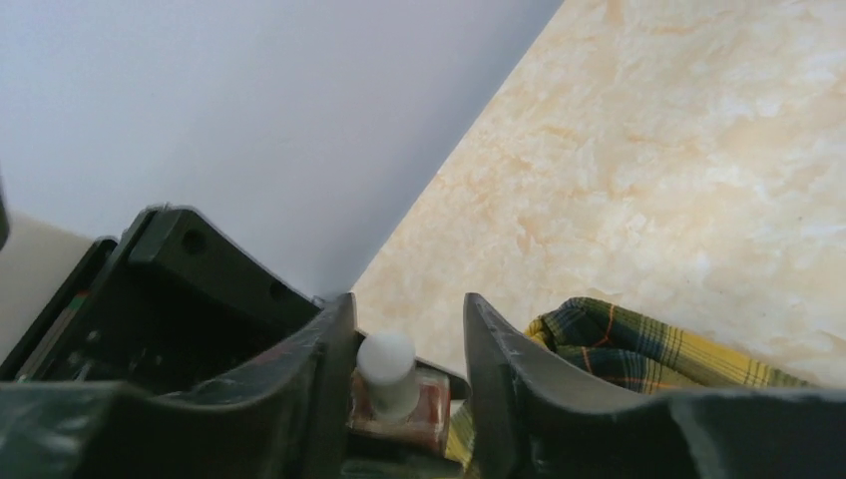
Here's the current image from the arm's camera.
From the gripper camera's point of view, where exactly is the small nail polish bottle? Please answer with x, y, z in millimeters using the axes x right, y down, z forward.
-6, 43, 122
